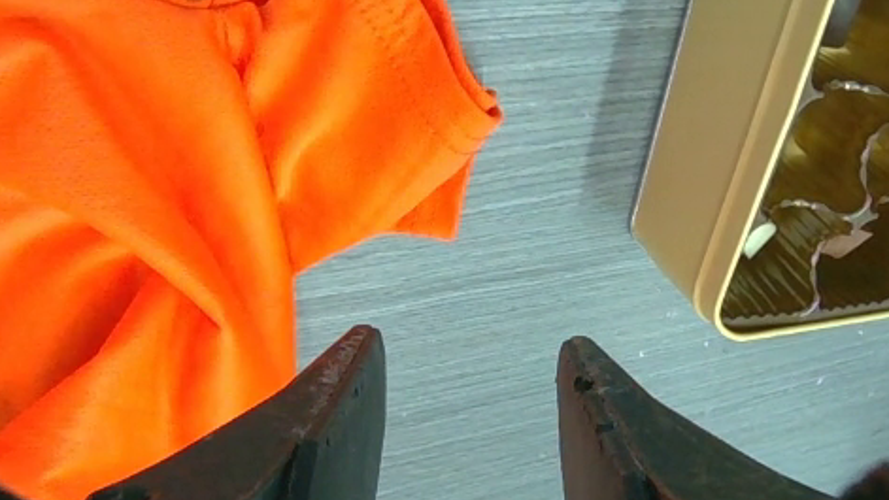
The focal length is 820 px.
(1) How far is it from the fingertips to the orange cloth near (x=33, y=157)?
Solution: Distance is 121 mm.
